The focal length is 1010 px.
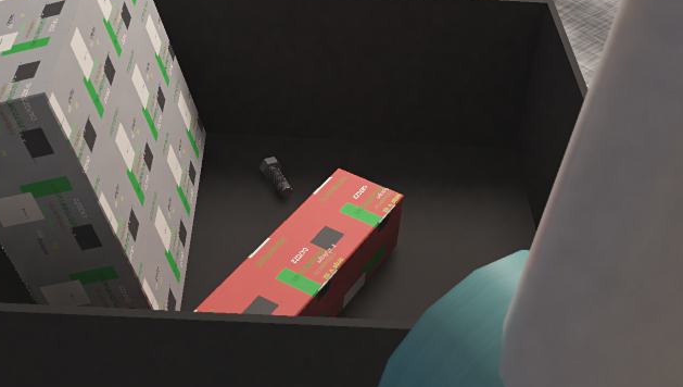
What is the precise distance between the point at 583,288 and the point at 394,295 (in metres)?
0.374

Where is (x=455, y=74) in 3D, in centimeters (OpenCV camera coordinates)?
(7.8, -8.1, 69.1)

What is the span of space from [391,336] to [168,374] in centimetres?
9.8

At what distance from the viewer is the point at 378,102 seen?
0.705 m

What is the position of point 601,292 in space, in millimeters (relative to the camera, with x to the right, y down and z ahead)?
(58, 22, 230)

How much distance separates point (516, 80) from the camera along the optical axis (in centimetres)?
69.6

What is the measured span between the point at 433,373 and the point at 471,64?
43.4 centimetres

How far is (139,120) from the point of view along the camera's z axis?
551 mm

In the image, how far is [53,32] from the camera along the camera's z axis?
475mm

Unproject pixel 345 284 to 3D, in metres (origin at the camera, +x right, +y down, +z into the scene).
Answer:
(0.002, 0.052, 0.579)

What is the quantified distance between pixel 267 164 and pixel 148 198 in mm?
147

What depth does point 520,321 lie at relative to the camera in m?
0.257

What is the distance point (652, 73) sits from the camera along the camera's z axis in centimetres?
20.6

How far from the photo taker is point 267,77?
27.16 inches

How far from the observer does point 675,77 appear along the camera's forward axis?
0.201 meters

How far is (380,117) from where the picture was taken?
2.338ft
